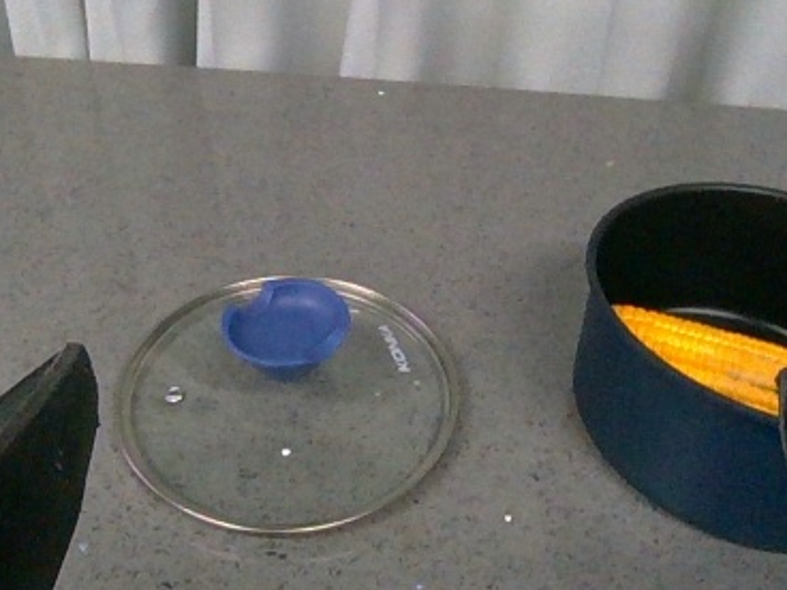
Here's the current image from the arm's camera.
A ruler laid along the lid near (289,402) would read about 6.6 in.
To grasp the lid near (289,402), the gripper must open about 4.7 in.
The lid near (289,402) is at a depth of 16.7 in.
